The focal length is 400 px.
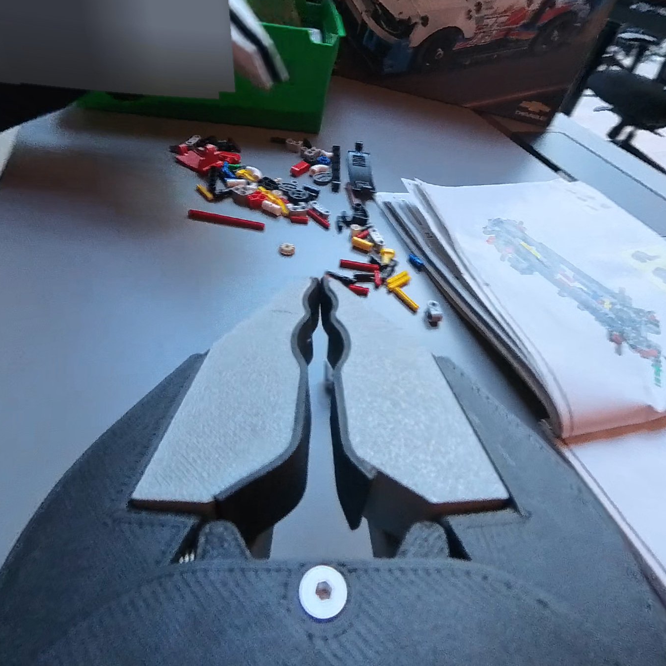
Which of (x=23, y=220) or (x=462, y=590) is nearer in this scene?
(x=462, y=590)

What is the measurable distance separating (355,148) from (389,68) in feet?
0.812

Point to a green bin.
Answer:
(295, 72)

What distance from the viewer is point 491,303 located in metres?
0.271

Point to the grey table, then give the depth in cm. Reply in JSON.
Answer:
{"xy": [78, 306], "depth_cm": 24.2}

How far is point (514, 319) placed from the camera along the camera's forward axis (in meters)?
0.262

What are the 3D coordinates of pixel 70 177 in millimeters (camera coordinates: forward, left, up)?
(331, 227, 135)

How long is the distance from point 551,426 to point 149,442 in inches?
8.84

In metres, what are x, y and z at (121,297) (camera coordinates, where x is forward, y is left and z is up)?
(0.252, 0.137, 0.023)

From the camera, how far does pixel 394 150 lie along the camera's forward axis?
46.6 cm

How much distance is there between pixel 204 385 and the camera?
86 mm

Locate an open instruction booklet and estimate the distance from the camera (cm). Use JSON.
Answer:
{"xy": [566, 296], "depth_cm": 29.6}

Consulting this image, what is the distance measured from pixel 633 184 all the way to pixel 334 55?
401 mm

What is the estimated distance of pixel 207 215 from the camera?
317 mm

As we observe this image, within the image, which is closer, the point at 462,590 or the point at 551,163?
the point at 462,590

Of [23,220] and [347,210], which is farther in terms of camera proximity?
[347,210]

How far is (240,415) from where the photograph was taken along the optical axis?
0.080 metres

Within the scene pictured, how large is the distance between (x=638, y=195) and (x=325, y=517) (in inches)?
21.07

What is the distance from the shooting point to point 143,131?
0.406 metres

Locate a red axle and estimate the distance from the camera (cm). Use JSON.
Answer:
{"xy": [226, 220], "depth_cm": 31.9}

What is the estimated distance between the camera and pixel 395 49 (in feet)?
1.900
